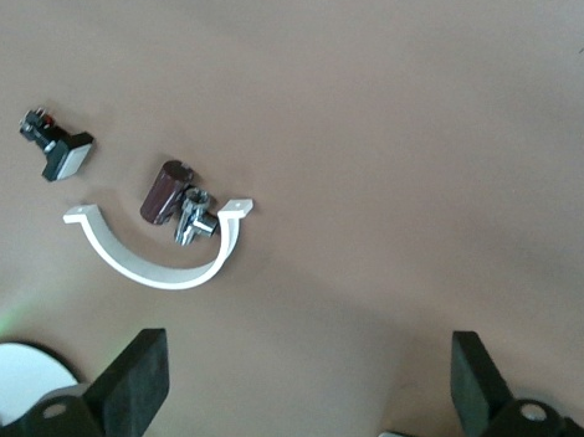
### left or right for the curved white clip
left

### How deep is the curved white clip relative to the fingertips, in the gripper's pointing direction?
33.5 centimeters

